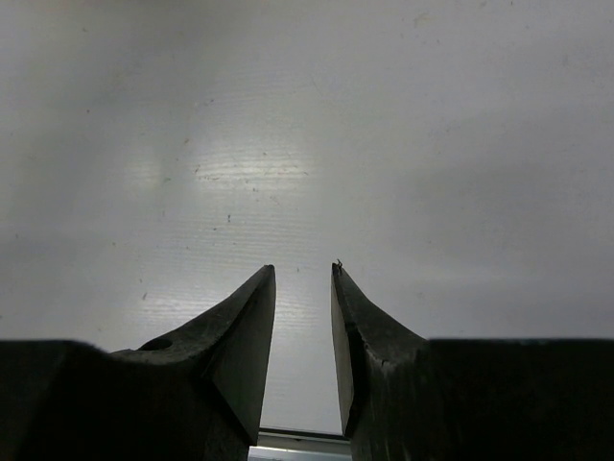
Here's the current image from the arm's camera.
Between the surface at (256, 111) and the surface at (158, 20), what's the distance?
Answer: Around 0.126 m, point to point.
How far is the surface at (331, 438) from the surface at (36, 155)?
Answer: roughly 0.379 m
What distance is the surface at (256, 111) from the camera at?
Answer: About 0.320 m from the camera.
